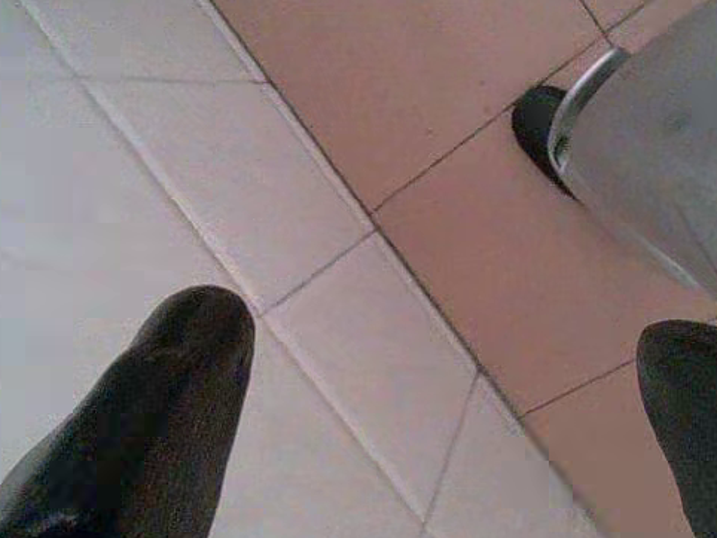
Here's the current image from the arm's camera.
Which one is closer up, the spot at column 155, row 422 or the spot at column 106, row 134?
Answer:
The spot at column 155, row 422
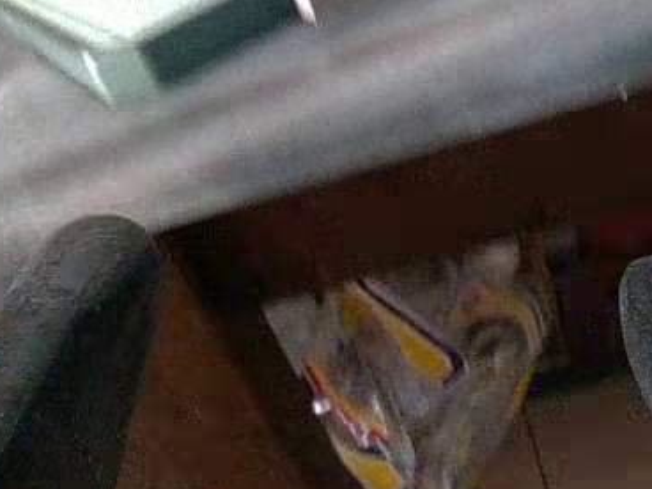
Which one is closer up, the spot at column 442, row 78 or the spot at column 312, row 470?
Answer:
The spot at column 442, row 78
